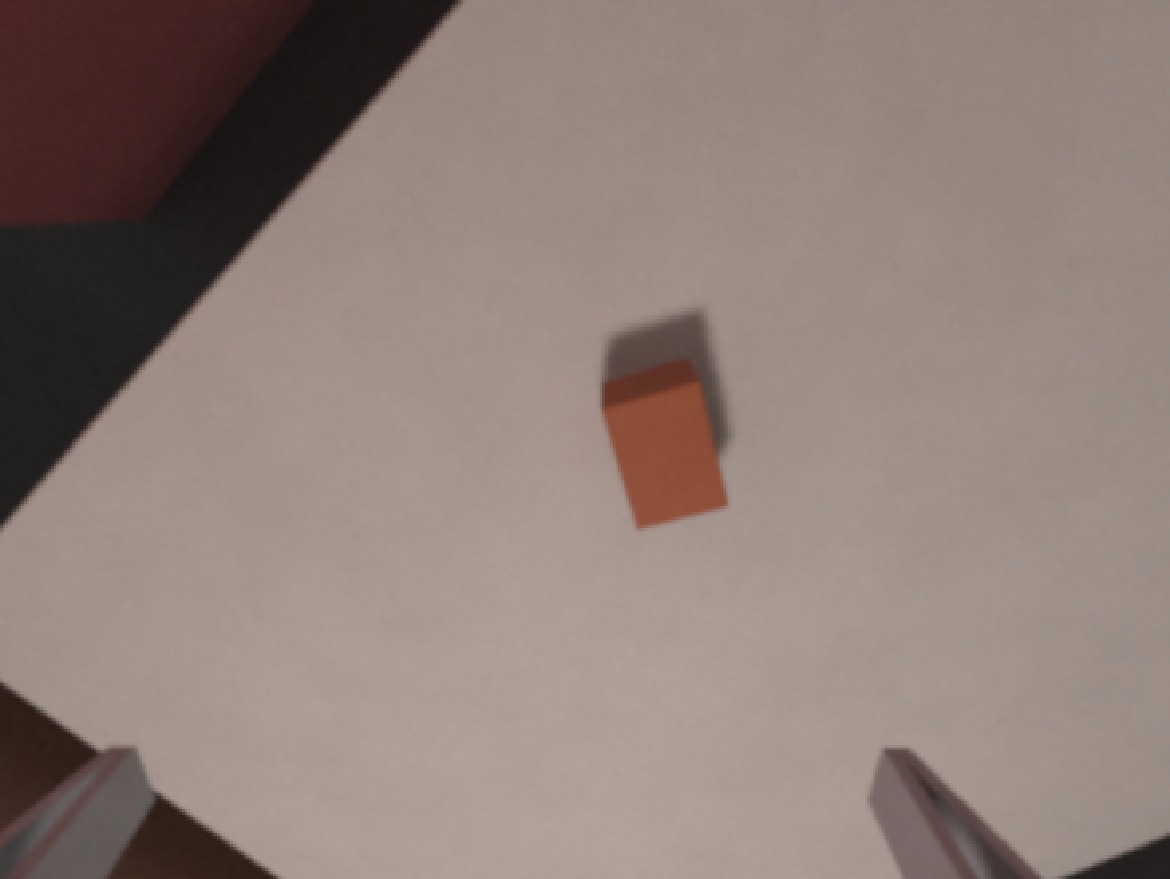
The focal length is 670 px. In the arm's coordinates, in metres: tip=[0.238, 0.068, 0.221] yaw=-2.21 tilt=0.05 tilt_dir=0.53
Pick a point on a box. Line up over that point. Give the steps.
Box: pixel (662, 443)
Where the gripper would land: (577, 343)
Offset right in the image ≈ 0.042 m
Offset up in the image ≈ -0.036 m
Image right, in the arm's axes = (cos(yaw), sin(yaw)) = (cos(-2.21), sin(-2.21)) = (-0.597, -0.803)
Image up, in the arm's axes = (-sin(yaw), cos(yaw)) = (0.803, -0.597)
Move = offset right * image right + offset up * image up = 0.042 * (-0.597, -0.803) + (-0.036) * (0.803, -0.597) = (-0.054, -0.012) m
New position = tip + move = (0.238, 0.068) + (-0.054, -0.012) = (0.184, 0.056) m
Distance to move = sqrt((-0.054)^2 + (-0.012)^2) = 0.055 m
Already lined up (within 0.02 m)? 0.055 >= 0.02, so no
